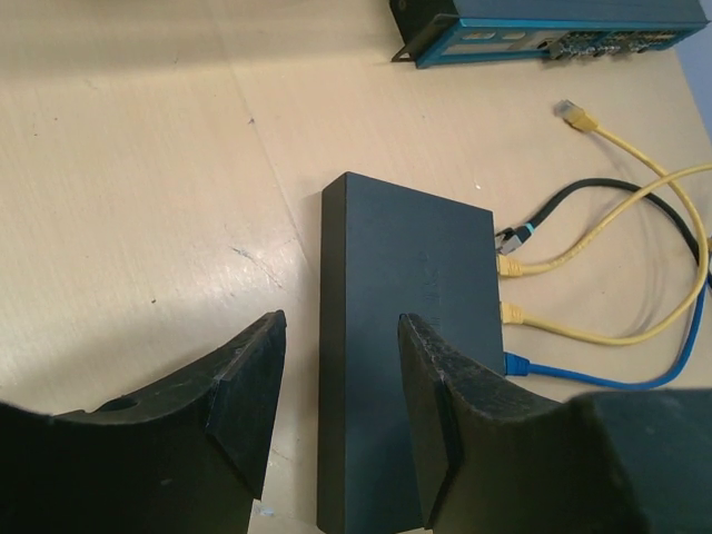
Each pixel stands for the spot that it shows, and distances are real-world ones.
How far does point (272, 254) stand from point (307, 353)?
48 millimetres

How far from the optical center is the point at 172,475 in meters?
0.06

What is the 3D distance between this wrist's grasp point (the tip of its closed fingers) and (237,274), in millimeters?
65

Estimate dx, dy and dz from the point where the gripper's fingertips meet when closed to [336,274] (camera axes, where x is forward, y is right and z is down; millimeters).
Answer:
(48, -4, -16)

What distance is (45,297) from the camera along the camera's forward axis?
152 millimetres

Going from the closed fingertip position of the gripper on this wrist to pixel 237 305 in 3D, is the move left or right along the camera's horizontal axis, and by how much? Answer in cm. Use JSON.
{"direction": "left", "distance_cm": 4.7}

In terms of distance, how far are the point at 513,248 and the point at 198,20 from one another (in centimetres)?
21.9

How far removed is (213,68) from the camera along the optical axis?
0.671 feet

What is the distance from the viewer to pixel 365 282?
0.20 metres

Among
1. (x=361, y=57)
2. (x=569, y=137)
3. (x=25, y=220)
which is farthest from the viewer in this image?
(x=569, y=137)

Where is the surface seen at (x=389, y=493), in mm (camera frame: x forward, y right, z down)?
(181, 13, 92)

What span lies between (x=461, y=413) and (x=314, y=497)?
0.480 feet

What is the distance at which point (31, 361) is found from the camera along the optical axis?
0.15 metres

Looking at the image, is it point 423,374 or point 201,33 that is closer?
point 423,374

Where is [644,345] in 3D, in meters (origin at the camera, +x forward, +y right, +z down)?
(0.358, 0.237, 0.060)

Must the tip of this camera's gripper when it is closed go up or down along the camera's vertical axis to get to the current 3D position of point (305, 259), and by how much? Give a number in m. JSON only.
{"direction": "up", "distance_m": 0.023}

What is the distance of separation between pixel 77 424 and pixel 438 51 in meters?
0.28

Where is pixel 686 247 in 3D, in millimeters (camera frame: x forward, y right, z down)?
(440, 335, -26)

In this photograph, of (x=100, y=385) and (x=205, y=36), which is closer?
(x=100, y=385)

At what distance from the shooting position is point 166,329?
0.17 metres

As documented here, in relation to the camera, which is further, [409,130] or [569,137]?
[569,137]

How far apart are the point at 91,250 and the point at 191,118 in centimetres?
7.3

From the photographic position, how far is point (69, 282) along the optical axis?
0.16m

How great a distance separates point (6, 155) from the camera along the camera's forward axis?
0.15 m

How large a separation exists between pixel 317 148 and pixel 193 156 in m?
0.06

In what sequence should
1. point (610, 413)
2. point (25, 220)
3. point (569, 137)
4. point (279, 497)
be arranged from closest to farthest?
point (610, 413) → point (25, 220) → point (279, 497) → point (569, 137)

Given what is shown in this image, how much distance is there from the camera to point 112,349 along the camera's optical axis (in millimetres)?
160
